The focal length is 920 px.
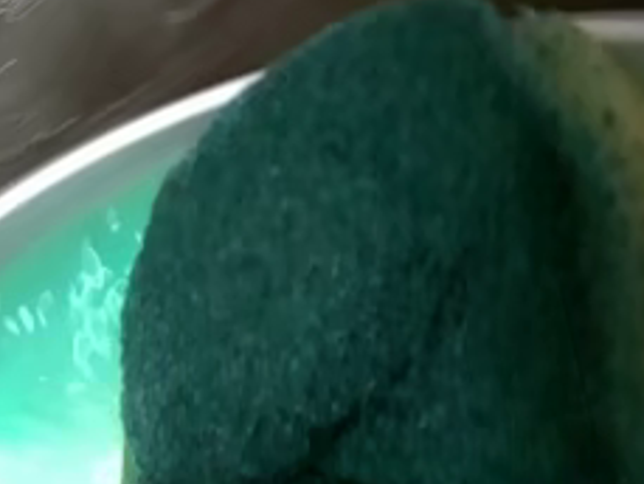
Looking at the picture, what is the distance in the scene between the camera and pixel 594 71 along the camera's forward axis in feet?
0.264

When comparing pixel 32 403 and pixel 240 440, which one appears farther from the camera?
pixel 32 403

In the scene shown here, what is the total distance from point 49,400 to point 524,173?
0.185 ft

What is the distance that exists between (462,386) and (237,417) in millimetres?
19

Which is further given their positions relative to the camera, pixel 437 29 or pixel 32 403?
pixel 32 403

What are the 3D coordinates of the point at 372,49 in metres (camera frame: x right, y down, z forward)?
(0.004, -0.016, 0.079)

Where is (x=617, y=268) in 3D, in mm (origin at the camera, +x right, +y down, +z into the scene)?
(23, 2, 75)

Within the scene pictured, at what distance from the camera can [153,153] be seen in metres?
0.095

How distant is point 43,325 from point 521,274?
5.0 cm

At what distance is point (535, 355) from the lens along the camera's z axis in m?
0.076

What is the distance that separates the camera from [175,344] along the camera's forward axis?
7.9cm

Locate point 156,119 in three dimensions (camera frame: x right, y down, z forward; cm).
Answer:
(-1.8, -1.3, 9.4)

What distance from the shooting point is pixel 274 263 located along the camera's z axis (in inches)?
3.07

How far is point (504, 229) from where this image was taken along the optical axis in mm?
76

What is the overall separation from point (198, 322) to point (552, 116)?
34mm

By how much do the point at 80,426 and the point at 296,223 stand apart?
3.9 cm

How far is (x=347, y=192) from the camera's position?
78mm

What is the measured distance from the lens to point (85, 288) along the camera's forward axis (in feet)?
0.309

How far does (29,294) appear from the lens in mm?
95

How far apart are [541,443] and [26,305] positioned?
0.054 m
